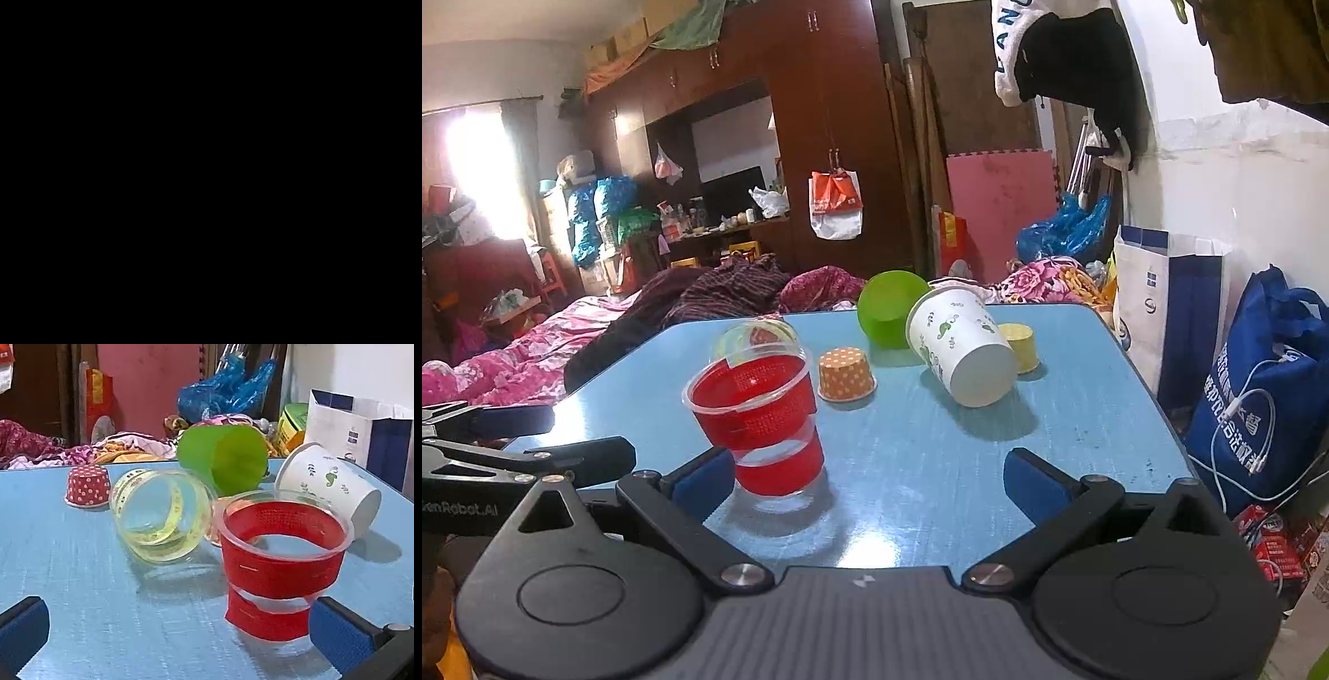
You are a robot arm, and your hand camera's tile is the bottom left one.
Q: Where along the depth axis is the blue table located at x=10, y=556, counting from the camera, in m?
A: 0.291 m.
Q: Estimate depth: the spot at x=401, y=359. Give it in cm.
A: 93.9 cm.
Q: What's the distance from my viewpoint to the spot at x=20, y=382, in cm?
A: 217.7 cm.
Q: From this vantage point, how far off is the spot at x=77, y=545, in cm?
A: 31.2 cm.
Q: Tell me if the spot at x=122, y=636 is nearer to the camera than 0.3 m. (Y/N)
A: Y.
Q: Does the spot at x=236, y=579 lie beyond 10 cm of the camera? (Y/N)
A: Y.
